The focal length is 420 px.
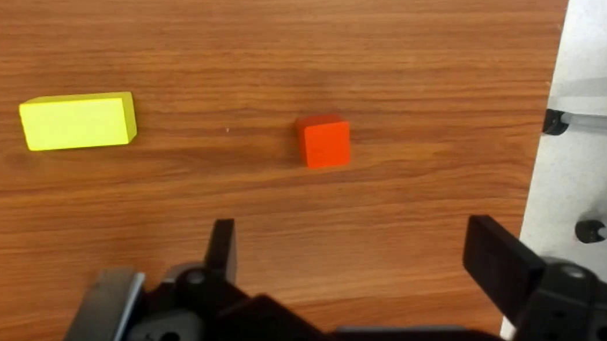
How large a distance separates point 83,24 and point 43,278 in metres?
0.19

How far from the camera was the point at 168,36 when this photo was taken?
27.1 centimetres

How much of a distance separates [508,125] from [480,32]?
74 millimetres

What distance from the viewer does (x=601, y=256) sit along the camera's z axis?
136.1 centimetres

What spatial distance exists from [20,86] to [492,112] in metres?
0.33

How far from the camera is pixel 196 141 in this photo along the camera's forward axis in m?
0.29

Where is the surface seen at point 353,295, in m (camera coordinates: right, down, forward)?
(0.042, 0.105, 0.355)

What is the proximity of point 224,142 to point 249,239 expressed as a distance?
79 mm

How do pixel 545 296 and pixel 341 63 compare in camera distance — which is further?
pixel 341 63

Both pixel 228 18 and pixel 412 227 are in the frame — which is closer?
pixel 228 18

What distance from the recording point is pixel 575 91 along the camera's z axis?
3.793 ft

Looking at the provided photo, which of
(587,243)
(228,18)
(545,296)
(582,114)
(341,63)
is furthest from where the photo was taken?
(587,243)

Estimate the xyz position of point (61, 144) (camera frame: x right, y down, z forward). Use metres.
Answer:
(-0.147, -0.016, 0.251)

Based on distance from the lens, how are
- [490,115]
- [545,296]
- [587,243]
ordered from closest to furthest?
[545,296] → [490,115] → [587,243]

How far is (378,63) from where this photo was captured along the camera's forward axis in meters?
0.30

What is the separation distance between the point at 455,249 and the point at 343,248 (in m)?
0.10

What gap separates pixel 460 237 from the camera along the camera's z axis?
0.35 metres

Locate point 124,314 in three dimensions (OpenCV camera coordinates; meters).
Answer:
(-0.040, 0.032, 0.092)

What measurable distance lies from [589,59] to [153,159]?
121.0 centimetres

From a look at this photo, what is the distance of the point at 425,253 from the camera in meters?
0.35

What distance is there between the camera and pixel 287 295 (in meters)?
0.34

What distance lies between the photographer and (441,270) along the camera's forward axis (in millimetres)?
362

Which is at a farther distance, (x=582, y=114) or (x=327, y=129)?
(x=582, y=114)
